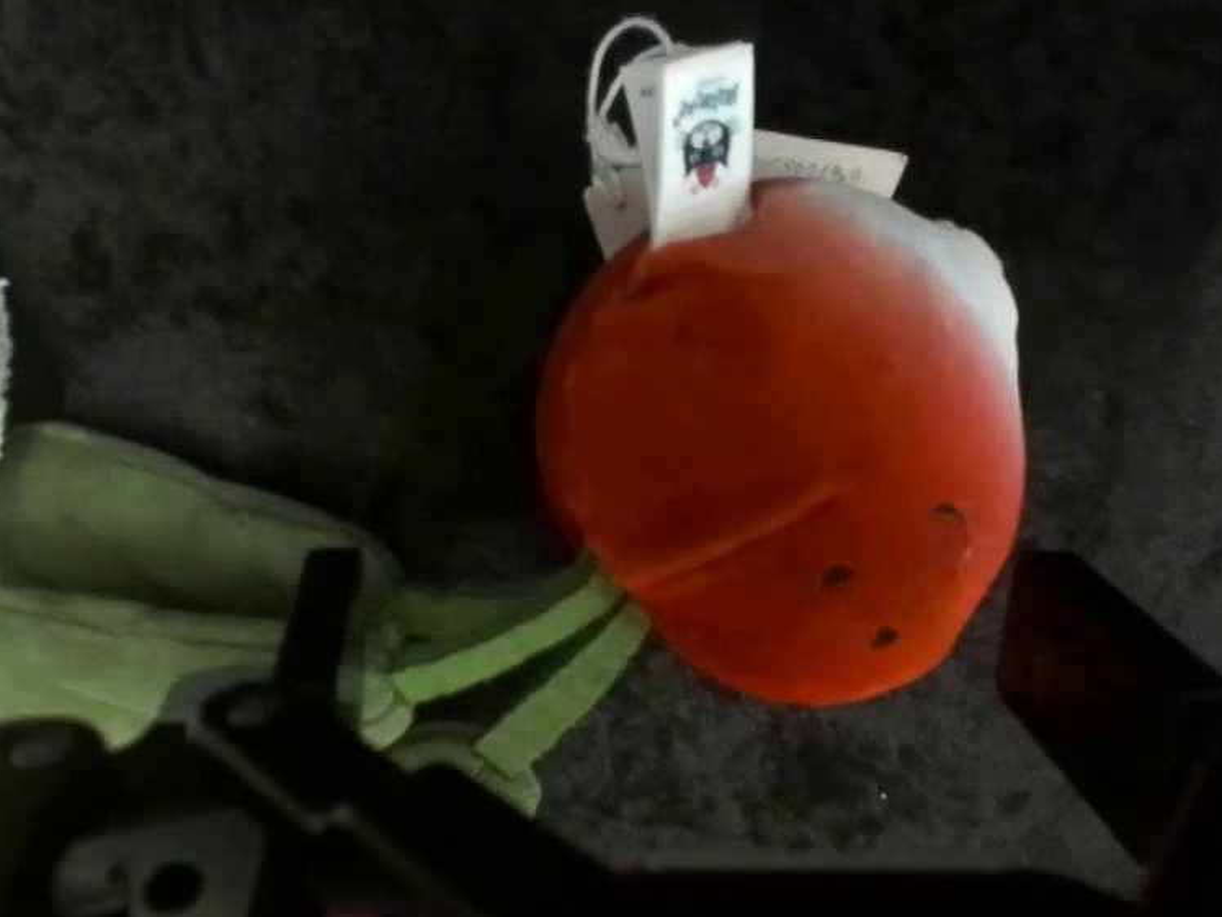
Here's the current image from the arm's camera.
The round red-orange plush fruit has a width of 3 inches.
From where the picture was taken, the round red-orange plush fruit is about 6 inches away.
